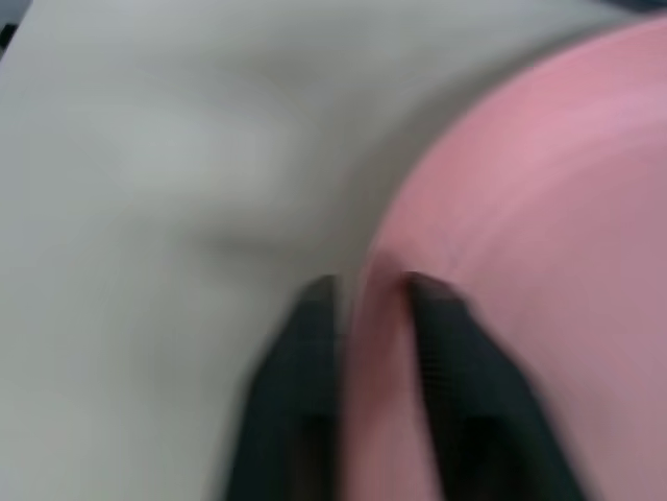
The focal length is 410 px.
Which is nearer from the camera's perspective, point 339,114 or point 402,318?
point 402,318

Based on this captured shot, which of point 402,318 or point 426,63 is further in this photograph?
point 426,63

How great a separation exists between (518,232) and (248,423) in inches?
3.39

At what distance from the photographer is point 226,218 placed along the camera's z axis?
128mm

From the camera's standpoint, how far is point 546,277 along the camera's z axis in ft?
0.355

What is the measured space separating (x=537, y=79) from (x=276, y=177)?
3.07 inches

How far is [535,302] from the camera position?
4.18 inches

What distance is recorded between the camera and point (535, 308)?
10.5cm

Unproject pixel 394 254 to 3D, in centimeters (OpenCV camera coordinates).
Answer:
(1.5, 0.1, 10.2)

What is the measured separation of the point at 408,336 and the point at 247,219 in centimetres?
6.1

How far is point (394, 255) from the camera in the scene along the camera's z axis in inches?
4.00

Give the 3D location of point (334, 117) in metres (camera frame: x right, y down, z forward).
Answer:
(0.000, -0.043, 0.133)

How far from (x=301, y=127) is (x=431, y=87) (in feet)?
0.140

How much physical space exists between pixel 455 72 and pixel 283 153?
0.195 ft

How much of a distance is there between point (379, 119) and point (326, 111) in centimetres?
1.8

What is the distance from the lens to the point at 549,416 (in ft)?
0.207

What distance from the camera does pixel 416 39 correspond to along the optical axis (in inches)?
5.31

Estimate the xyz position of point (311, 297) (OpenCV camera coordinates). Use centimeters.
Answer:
(-0.4, 0.9, 8.3)

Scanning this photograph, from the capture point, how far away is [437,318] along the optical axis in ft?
0.251

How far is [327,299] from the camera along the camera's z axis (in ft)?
0.269
